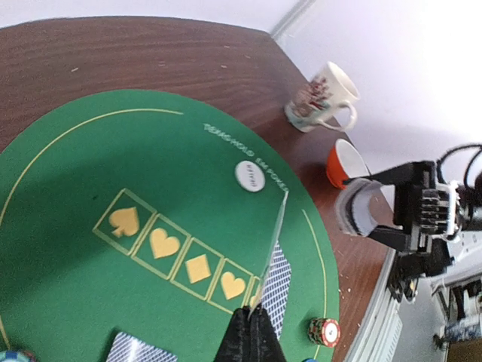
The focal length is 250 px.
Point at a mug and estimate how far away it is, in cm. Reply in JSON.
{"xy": [321, 98], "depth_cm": 44.0}
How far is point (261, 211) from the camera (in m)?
0.35
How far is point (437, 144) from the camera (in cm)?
56.5
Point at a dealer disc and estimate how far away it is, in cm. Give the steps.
Position in the image: (249, 176)
Endpoints: (237, 164), (262, 189)
Span in the image = √((262 - 237)² + (189 - 164)²) = 35 px
Actual span ≈ 5.0 cm
Depth = focal length × actual span / span in the image = 250 × 5.0 / 35 = 35.7 cm
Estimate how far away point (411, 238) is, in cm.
21.7
